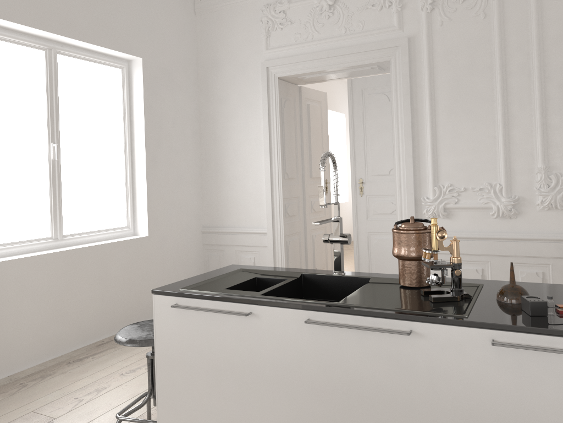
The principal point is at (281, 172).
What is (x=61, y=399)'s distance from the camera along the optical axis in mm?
3079

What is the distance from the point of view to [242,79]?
5.35 meters

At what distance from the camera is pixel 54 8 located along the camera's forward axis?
13.1 ft

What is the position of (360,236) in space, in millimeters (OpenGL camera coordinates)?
(868, -698, -5310)

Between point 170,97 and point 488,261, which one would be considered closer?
point 488,261

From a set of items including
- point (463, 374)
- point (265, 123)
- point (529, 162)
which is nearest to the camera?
point (463, 374)

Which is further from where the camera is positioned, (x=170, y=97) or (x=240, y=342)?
(x=170, y=97)

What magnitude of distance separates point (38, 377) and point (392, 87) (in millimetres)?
3741

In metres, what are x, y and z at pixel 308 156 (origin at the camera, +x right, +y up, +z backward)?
(0.32, 0.19, -5.75)

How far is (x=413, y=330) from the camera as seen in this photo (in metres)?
1.58

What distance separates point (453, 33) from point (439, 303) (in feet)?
10.6

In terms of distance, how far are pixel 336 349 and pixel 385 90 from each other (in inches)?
153

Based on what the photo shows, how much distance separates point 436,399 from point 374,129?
3.89 meters

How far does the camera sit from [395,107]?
455 cm

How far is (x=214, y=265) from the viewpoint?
5520 mm

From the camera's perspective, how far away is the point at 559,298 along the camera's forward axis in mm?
1720

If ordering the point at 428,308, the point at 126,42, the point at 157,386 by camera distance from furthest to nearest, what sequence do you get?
the point at 126,42, the point at 157,386, the point at 428,308

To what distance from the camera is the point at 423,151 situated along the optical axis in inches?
175

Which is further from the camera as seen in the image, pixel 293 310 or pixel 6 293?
pixel 6 293

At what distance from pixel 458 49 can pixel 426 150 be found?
923 mm

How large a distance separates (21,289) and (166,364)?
7.03 ft

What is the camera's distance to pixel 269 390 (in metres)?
1.83

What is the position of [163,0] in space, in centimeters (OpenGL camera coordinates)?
(-125, 183, -516)
